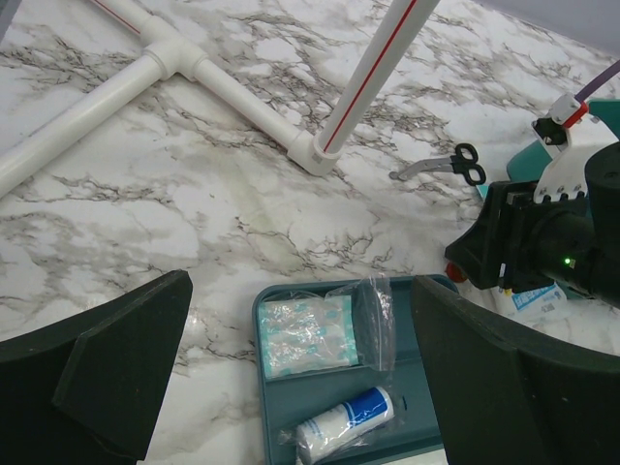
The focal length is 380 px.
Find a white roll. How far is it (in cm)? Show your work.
Position in the image: (322, 435)
Endpoints: (297, 449), (390, 399)
Apparent span = √((390 - 297)² + (449 - 399)²) = 106 px
True span ≈ 8.9 cm
Depth = focal length · true span / apparent span = 380 · 8.9 / 106 = 31.9 cm
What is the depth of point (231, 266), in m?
0.36
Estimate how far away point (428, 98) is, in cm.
52.6
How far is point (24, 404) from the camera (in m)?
0.07
